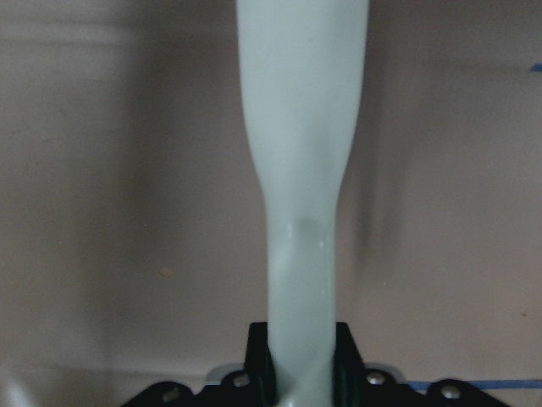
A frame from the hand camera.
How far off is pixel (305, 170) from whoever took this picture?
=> approximately 13.4 centimetres
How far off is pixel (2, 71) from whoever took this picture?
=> approximately 20.9 centimetres
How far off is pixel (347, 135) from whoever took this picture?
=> approximately 14.2 centimetres
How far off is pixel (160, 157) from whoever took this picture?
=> approximately 23.1 centimetres
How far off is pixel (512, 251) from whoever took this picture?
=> approximately 26.3 centimetres
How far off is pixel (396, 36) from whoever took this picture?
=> approximately 20.6 centimetres
